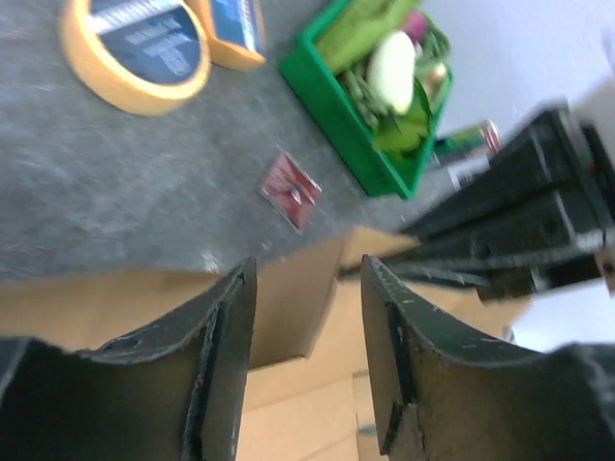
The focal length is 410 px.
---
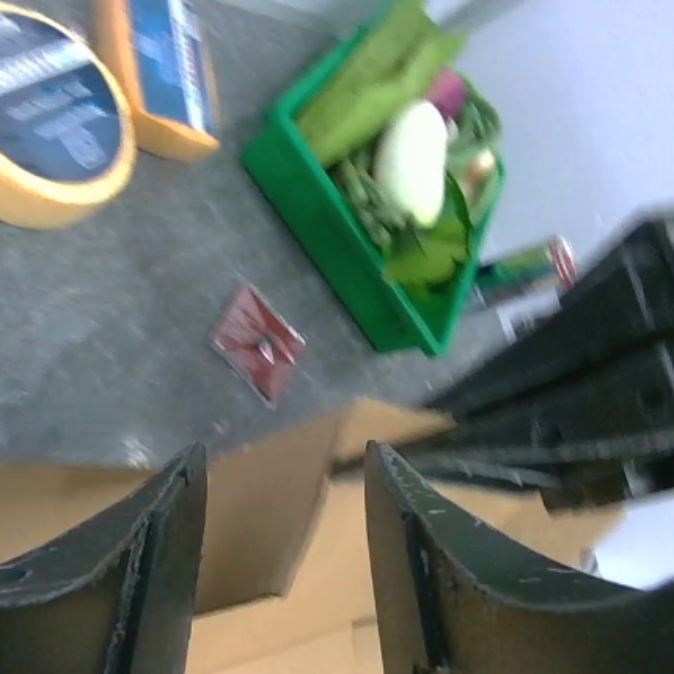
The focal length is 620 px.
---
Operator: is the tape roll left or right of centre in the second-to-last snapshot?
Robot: left
